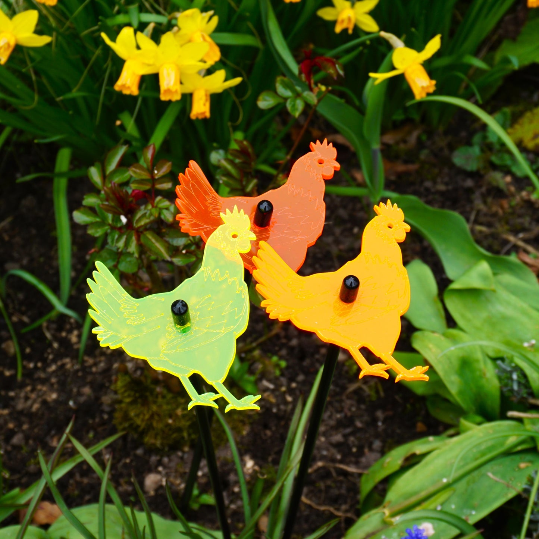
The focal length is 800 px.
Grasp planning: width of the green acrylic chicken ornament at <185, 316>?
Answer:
103 millimetres.
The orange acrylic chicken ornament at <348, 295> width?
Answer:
95 millimetres.
